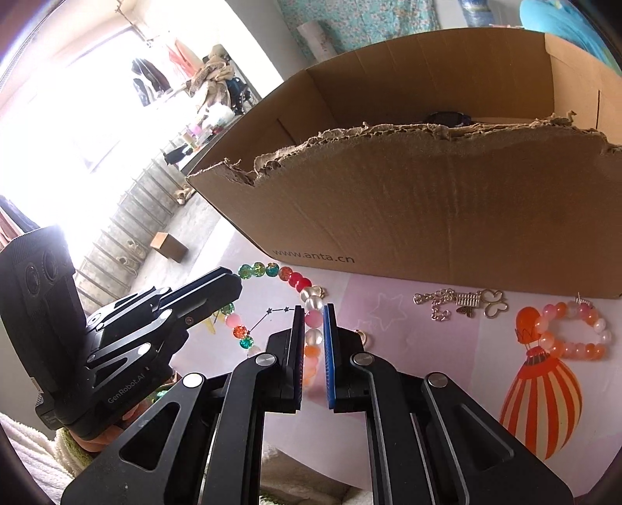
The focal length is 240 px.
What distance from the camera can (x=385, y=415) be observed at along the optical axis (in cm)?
5.2

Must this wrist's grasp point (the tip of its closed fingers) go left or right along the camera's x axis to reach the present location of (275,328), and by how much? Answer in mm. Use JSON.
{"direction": "left", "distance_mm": 33}

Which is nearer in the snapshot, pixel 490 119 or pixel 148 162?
pixel 490 119

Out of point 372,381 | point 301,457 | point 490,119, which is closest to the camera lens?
point 372,381

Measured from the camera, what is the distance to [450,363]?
0.341 feet

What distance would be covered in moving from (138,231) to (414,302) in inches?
93.49

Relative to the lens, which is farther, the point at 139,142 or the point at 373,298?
the point at 139,142

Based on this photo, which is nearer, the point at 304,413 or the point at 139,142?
the point at 304,413

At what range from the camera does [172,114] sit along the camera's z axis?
1.760m

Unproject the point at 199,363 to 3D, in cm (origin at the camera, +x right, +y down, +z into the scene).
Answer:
(-11.0, 9.9, 18.8)

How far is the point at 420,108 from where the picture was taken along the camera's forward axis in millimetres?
205

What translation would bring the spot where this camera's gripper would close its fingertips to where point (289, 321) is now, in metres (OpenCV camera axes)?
(-0.022, 0.011, 0.041)

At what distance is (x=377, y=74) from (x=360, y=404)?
0.272 metres

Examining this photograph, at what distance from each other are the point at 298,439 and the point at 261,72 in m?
1.939

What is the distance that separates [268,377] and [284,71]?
1909 mm

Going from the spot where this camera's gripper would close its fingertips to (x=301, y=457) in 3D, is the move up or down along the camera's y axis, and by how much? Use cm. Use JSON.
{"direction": "down", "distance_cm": 8.4}

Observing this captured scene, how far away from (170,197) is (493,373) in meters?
2.497

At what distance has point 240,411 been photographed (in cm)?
5.3

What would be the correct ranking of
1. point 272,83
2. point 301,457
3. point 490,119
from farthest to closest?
point 272,83
point 490,119
point 301,457

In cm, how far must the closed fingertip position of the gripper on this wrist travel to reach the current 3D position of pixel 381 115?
23.7

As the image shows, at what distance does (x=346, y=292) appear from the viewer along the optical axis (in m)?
0.161

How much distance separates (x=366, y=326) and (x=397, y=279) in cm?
3.6

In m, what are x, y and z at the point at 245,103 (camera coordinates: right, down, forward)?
(-0.615, -1.303, 1.676)

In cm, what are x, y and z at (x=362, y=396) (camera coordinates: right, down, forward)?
(1.4, 4.4, 6.6)

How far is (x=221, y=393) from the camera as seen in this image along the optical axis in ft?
0.208

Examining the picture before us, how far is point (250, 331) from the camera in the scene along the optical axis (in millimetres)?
182

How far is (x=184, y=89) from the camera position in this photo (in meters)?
1.689
